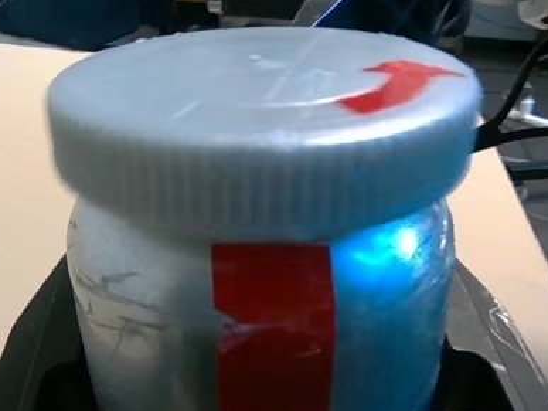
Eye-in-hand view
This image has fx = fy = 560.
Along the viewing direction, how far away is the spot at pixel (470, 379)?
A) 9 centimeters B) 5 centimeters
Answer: A
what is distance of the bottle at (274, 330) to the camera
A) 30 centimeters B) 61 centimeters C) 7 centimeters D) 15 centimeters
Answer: C
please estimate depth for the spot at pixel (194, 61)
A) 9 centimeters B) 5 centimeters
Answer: A
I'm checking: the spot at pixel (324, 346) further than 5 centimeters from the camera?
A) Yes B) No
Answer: A
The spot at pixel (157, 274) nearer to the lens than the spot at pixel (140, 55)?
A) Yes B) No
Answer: A
